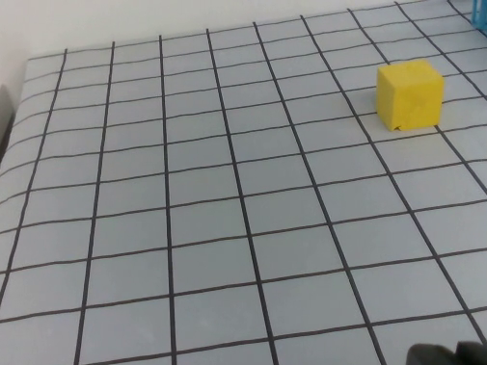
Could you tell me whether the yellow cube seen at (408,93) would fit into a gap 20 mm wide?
no

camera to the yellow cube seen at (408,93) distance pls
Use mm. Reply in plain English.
I'd estimate 423 mm.

